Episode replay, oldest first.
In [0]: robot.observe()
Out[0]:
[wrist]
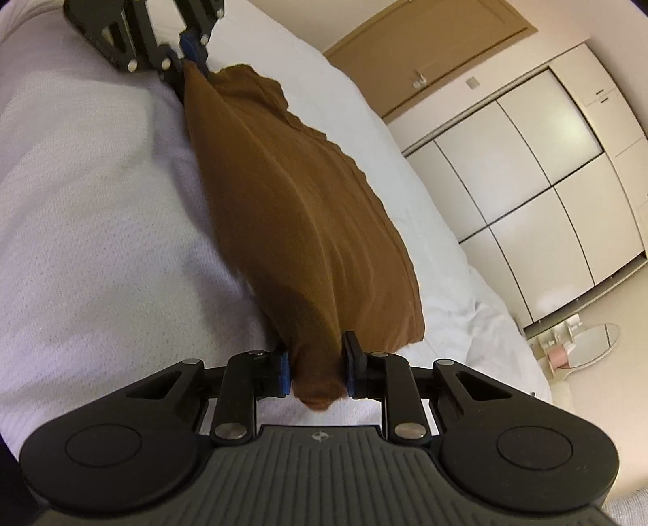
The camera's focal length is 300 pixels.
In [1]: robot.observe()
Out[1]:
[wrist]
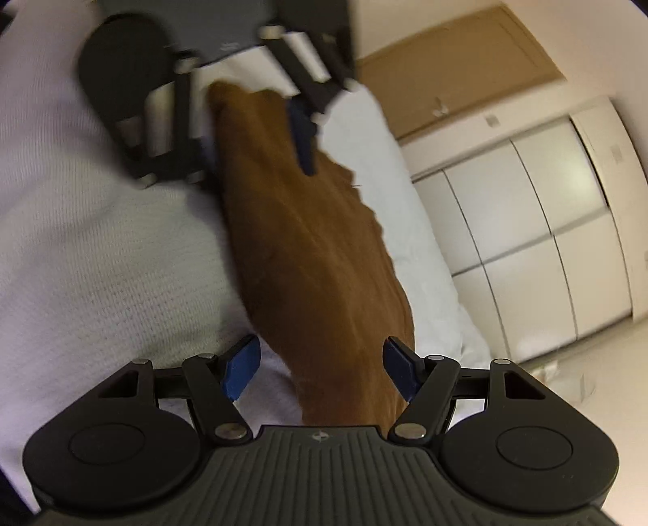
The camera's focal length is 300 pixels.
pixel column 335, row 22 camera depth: 12.2 centimetres
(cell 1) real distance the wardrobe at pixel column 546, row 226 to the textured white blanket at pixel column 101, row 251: 245.4 centimetres
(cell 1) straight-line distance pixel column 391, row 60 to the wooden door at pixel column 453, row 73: 53.4 centimetres
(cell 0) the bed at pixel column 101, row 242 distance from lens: 9.8 centimetres
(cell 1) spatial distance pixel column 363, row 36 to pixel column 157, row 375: 259.0 centimetres
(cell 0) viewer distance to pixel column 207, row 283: 13.2 centimetres
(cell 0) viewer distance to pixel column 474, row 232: 203.5 centimetres
